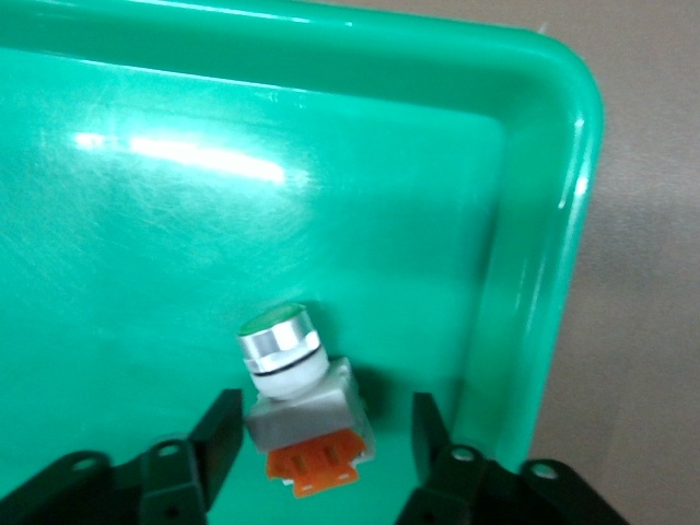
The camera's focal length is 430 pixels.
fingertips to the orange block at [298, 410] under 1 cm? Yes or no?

no

